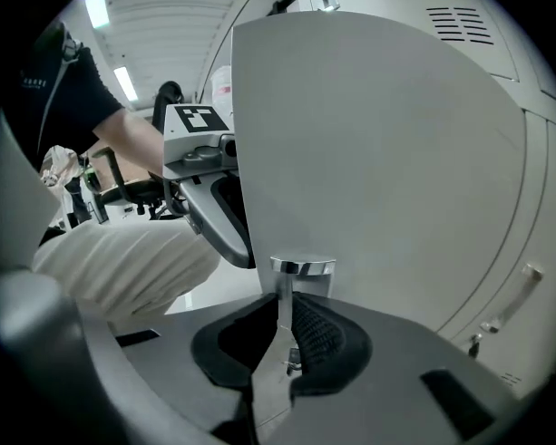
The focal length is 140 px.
Please tell me the depth of the spot at x=326, y=310 as seen from the camera. I need it in cm. Answer in JSON.
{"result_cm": 6.6}
Tell me the distance from the viewpoint to the spot at x=277, y=290. I need it in cm. Answer in JSON.
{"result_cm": 10.7}
What's the range from the camera to the spot at x=203, y=205 in cm? Answer in JSON.
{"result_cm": 10.9}
